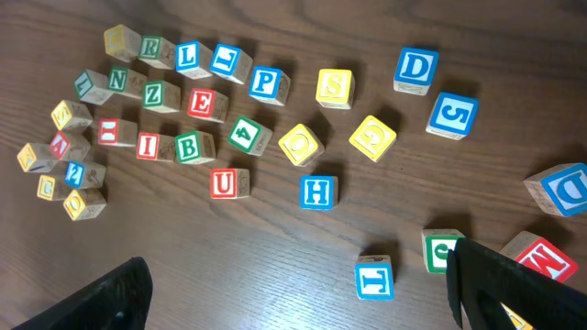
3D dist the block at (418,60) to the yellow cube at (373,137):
7.4 cm
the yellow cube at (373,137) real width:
3.1 cm
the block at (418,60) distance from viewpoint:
25.0 cm
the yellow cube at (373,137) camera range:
25.8 cm
